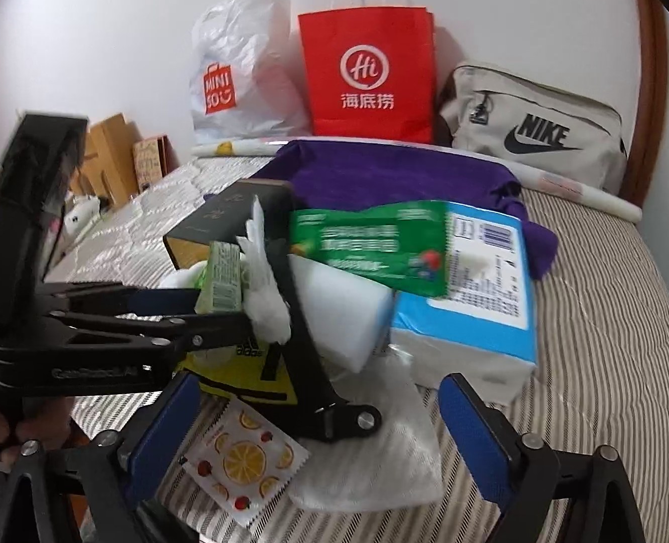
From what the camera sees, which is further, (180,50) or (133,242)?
(180,50)

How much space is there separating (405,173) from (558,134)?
279mm

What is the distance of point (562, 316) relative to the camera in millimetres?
229

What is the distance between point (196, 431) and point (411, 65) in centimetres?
56.7

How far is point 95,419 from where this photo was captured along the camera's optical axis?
0.176 metres

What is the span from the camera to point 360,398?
19.4 centimetres

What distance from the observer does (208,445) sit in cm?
16.8

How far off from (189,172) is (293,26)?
369 mm

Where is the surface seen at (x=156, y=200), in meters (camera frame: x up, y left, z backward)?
(0.130, 0.312, -0.474)

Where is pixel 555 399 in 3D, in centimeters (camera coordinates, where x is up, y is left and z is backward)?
(-9.1, -16.7, -17.2)

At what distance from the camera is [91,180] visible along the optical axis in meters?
0.955

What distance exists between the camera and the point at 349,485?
0.150m

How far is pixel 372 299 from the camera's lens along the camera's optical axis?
170 millimetres

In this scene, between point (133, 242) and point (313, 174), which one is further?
point (313, 174)

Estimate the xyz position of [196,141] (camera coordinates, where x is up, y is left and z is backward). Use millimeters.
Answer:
(302, 309, -610)

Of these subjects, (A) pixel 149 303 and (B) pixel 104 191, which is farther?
(B) pixel 104 191

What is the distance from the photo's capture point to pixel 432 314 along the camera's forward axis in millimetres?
169

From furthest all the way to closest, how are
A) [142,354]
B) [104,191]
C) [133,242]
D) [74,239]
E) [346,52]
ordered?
[104,191] → [74,239] → [346,52] → [133,242] → [142,354]

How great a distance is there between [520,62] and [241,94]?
1.800 feet

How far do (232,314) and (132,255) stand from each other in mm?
298

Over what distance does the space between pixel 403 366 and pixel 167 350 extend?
140 mm

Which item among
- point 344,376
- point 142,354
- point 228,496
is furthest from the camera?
point 344,376

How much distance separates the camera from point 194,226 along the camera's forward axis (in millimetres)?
256
